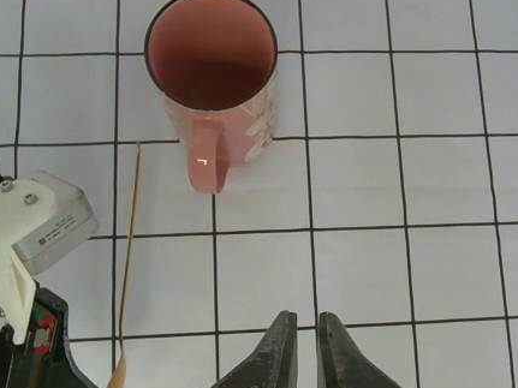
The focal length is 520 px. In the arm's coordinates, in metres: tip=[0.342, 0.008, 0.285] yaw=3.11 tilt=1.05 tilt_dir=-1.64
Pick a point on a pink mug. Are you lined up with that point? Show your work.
Pink mug: pixel (212, 39)
Spot straight below the gripper: (285, 335)
Offset right in the image: about -0.057 m
Offset up in the image: about 0.213 m
Image right, in the arm's axes = (cos(yaw), sin(yaw)) = (cos(3.11), sin(3.11)) = (-1.000, 0.032)
Image up, in the arm's axes = (-sin(yaw), cos(yaw)) = (-0.032, -1.000)
Move = offset right * image right + offset up * image up = -0.057 * (-1.000, 0.032) + 0.213 * (-0.032, -1.000) = (0.050, -0.215) m
Target = tip + move = (0.342, 0.008) + (0.050, -0.215) = (0.392, -0.207) m
Distance to move = sqrt(0.050^2 + (-0.215)^2) = 0.221 m
Lined up (within 0.02 m)? 0.221 >= 0.02, so no
